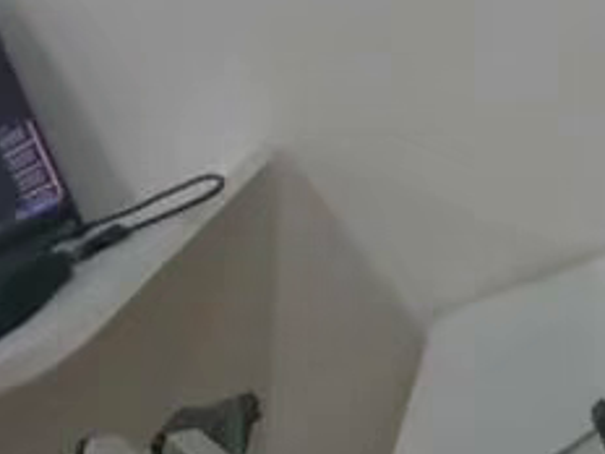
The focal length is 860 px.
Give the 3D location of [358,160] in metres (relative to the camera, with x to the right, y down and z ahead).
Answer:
(0.049, -0.056, 0.724)

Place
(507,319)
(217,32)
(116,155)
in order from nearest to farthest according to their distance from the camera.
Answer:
(507,319), (217,32), (116,155)

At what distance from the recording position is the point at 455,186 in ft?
2.31

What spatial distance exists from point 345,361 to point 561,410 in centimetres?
30.6

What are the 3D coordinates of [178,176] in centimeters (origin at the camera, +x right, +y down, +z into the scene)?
(-10.8, -4.6, 78.0)

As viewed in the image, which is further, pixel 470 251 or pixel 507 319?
pixel 470 251

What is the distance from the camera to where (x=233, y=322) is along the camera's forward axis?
81.7 centimetres

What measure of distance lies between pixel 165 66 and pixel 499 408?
0.40 m

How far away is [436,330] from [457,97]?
0.19m

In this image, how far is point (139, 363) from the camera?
865 mm

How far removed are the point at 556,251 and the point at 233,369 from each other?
32.9cm

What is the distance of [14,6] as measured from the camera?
77.0 centimetres

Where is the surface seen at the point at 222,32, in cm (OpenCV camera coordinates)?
(-6.4, -16.1, 71.9)

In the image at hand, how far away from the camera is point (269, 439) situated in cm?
85.7

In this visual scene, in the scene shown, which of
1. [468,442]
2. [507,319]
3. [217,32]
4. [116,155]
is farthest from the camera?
[116,155]

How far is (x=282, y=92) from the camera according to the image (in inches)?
28.42

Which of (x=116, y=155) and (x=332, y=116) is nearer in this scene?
(x=332, y=116)

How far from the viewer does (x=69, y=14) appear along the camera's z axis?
2.483 feet

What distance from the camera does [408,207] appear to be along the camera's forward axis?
72.5cm

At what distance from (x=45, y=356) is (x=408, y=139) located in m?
0.36

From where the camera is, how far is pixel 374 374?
2.610ft

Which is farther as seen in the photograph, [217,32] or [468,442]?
[217,32]

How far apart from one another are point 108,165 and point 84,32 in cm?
12.0
